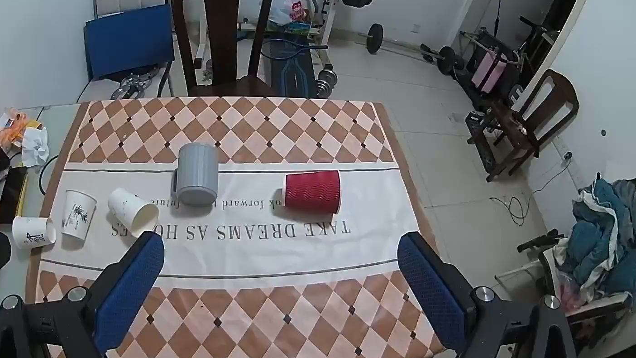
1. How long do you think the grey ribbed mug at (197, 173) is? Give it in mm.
about 121 mm
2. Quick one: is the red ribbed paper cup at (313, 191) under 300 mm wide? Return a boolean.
true
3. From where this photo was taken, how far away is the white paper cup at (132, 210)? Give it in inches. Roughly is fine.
about 17 in
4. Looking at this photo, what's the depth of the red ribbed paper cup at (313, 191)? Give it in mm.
about 508 mm
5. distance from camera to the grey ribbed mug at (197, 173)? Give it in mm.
about 484 mm
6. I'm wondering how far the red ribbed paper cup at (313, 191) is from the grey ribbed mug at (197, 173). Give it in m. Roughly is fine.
about 0.21 m
